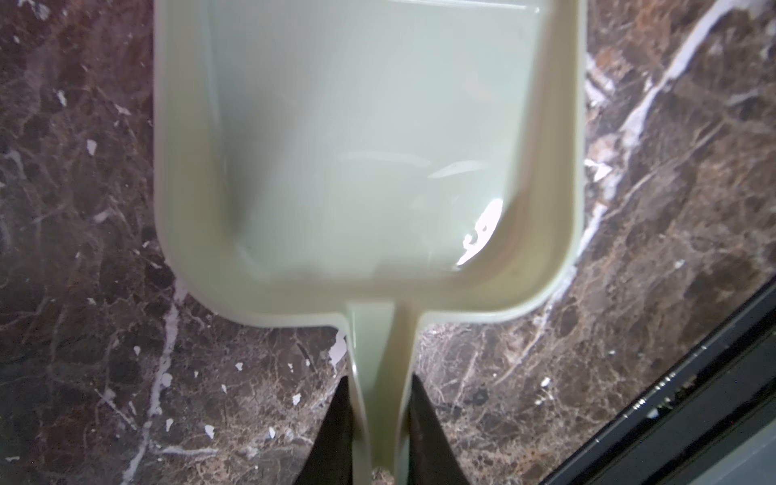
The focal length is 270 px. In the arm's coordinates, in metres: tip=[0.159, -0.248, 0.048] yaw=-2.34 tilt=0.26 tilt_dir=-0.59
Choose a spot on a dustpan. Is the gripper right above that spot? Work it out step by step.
Dustpan: at (367, 133)
Where the gripper would land: (378, 392)
Error right in the picture ~ -0.005 m
Error up in the picture ~ 0.081 m
Picture right, in the arm's axes = (cos(yaw), sin(yaw)) = (cos(-2.34), sin(-2.34)) = (-0.696, -0.718)
Picture up, in the arm's axes = (-sin(yaw), cos(yaw)) = (0.718, -0.696)
Move = error right * picture right + error up * picture up = -0.005 * (-0.696, -0.718) + 0.081 * (0.718, -0.696) = (0.062, -0.053) m
New position = tip + move = (0.159, -0.248) + (0.062, -0.053) = (0.221, -0.301) m
Distance to move = sqrt(0.062**2 + (-0.053)**2) = 0.082 m
Lined up (within 0.02 m)? 0.082 >= 0.02, so no
